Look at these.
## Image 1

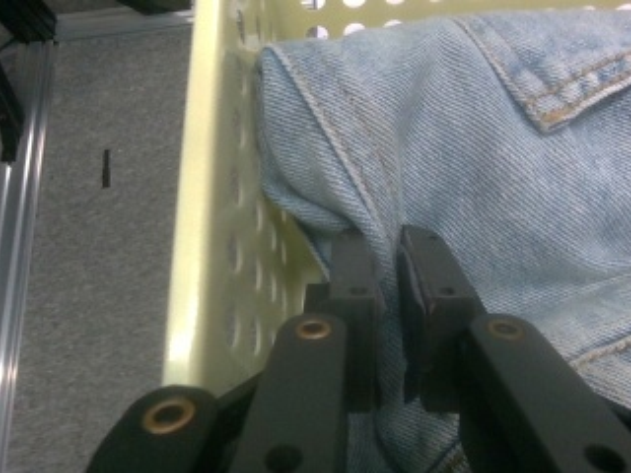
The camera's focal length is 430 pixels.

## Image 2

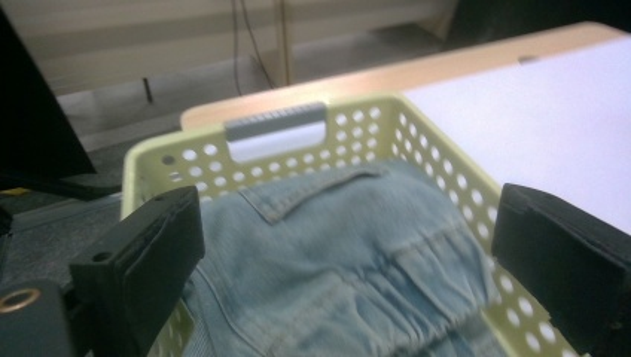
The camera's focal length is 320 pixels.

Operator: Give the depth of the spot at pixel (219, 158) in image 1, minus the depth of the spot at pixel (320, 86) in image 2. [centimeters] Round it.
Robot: -37 centimeters
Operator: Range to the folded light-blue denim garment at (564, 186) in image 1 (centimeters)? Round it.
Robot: 8 centimeters
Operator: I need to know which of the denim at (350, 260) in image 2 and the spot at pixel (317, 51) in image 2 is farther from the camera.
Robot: the spot at pixel (317, 51) in image 2
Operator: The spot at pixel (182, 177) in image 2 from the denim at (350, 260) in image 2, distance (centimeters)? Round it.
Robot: 14 centimeters
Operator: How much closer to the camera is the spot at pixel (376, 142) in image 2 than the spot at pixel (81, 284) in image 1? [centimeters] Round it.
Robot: 58 centimeters
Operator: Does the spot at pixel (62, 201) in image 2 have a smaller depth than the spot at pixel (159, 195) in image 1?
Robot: no
